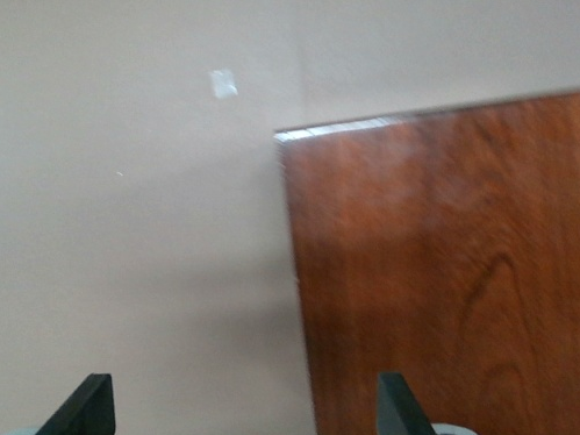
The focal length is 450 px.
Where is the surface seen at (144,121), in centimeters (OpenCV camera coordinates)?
(-17.6, -11.6, 53.7)

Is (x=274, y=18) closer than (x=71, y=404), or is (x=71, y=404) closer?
(x=71, y=404)

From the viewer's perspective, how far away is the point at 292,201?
1.122 ft

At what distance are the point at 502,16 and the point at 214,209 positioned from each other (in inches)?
15.75

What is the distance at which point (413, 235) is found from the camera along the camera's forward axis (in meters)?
0.347

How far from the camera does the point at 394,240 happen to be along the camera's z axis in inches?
13.67

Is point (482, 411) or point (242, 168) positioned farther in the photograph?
point (242, 168)

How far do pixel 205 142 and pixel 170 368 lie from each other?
11.63 inches

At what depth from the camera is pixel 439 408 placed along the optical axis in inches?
14.38

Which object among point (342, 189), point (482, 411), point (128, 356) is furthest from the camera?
point (128, 356)

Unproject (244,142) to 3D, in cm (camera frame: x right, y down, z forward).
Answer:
(-5.5, -9.0, 54.2)

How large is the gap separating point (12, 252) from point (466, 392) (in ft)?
1.783

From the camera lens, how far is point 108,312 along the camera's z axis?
567mm

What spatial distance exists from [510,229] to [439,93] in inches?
9.70

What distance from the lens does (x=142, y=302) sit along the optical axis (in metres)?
0.566

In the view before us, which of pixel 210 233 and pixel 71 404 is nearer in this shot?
pixel 71 404

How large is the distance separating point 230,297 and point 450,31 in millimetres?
408

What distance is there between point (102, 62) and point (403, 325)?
44.7 cm

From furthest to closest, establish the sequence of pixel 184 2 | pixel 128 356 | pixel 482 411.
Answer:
pixel 128 356 > pixel 184 2 > pixel 482 411

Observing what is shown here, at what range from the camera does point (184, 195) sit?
1.803 feet

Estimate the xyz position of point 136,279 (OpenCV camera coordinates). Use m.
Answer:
(-0.196, 0.080, 0.562)

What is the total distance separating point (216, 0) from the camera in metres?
0.520

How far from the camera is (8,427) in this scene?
58.7cm
